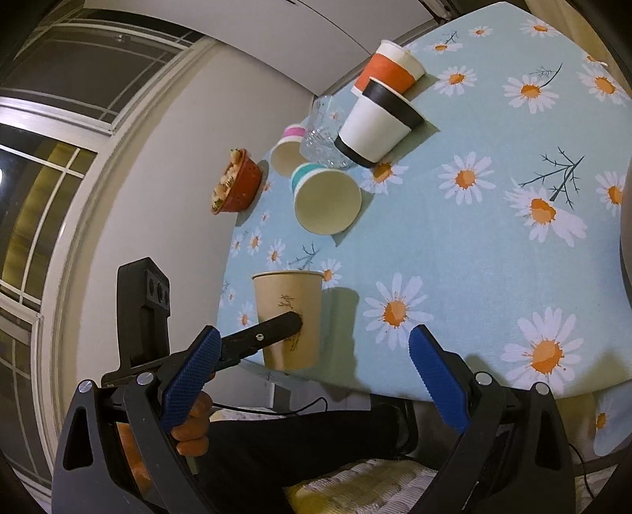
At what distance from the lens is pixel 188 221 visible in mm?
792

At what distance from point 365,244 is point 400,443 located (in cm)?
52.0

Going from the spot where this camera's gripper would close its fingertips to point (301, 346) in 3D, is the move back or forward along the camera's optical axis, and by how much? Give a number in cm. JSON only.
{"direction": "forward", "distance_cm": 7.2}

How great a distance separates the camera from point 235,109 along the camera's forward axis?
3.302 feet

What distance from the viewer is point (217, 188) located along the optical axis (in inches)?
21.74

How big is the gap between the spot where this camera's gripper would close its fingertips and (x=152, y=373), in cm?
8.6

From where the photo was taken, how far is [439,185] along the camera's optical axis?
19.2 cm

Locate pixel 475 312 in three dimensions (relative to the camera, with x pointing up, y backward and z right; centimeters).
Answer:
(-3.5, -14.2, 11.6)

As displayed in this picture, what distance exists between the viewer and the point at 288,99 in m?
1.278

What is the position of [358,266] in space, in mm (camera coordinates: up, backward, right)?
(-3, -247, 47)

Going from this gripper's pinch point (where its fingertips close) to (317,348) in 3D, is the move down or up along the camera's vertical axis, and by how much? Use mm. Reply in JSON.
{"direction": "down", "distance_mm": 42}

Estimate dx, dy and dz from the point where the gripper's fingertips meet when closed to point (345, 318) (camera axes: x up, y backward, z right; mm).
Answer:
(-20, -112, 31)

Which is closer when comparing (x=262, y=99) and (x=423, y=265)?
(x=423, y=265)

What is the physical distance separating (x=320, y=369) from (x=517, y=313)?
0.655 feet

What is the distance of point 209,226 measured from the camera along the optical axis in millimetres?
845

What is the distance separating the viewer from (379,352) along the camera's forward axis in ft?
0.648

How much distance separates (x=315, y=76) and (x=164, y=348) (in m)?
1.709

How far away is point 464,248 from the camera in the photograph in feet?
0.529

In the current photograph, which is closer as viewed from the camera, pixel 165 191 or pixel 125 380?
pixel 125 380

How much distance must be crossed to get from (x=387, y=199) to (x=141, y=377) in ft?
0.816

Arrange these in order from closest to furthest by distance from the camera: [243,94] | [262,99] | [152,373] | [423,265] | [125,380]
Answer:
[152,373] → [125,380] → [423,265] → [243,94] → [262,99]

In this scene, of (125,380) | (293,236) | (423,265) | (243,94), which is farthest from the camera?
(243,94)

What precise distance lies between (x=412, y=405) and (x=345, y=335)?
450mm

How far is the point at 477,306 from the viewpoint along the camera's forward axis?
0.142 meters

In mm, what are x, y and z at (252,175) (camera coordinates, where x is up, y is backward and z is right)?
(208, -540, -143)

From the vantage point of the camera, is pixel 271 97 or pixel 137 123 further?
pixel 271 97

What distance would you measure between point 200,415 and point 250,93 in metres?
1.447
